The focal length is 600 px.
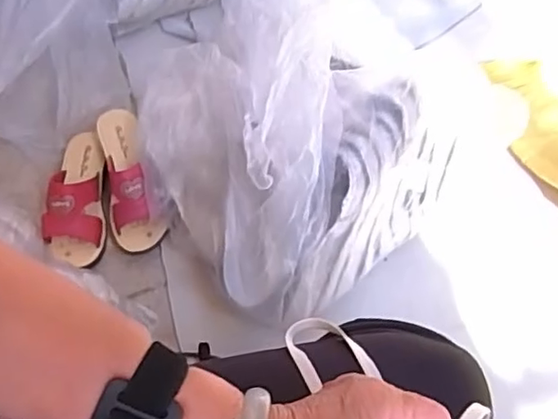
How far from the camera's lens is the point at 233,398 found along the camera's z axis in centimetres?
27.7

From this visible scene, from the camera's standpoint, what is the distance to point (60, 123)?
0.96m

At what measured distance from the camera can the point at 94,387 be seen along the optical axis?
258 millimetres

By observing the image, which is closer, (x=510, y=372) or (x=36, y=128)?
(x=510, y=372)

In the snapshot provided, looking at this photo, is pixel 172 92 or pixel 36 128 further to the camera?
pixel 36 128

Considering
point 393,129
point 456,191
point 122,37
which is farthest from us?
point 122,37

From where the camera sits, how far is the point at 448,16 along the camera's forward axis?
1140 mm

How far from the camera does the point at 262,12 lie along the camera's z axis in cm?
77.4

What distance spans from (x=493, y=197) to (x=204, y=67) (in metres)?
0.47

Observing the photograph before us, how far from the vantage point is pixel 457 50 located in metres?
1.10

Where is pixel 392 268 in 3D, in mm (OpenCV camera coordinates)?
(170, 89, 892)

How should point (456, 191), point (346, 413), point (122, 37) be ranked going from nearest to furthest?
point (346, 413) → point (456, 191) → point (122, 37)

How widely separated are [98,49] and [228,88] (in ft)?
1.14

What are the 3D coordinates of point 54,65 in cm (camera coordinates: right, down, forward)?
(-35.8, -23.0, 95.1)

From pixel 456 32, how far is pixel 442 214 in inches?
16.52

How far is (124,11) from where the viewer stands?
1.04 metres

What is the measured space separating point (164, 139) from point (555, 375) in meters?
0.61

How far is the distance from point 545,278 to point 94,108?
2.408ft

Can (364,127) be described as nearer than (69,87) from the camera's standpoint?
Yes

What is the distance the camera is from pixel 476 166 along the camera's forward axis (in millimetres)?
895

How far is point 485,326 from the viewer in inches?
32.82

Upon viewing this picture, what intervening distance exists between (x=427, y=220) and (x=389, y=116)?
0.19 m

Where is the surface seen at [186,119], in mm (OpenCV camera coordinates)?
(-125, -122, 807)
